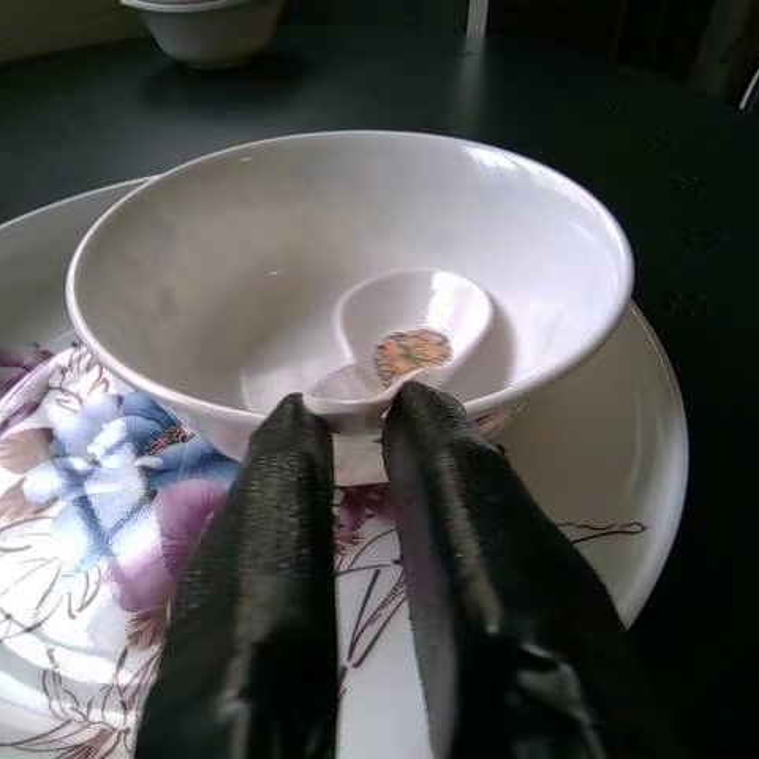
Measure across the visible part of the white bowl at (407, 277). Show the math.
Real size ≈ 12.8 cm
Edges: (75, 323), (628, 248)
Size in the image = sqrt((628 - 75)^2 + (323 - 248)^2) = 558 px
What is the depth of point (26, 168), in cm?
34.5
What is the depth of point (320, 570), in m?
0.062
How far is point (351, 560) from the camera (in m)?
0.142
